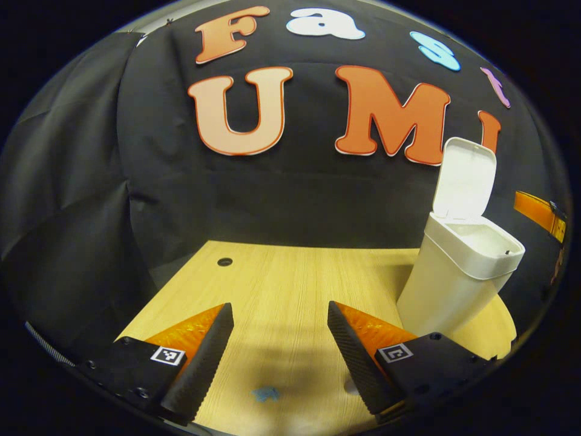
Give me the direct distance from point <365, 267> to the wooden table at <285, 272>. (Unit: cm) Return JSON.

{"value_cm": 23.3}

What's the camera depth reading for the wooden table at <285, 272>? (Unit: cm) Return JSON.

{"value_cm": 50.3}

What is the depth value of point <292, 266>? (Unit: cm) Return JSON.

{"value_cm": 52.6}

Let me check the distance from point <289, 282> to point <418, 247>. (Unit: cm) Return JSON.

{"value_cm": 48.1}

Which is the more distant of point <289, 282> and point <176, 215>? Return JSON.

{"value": "point <176, 215>"}

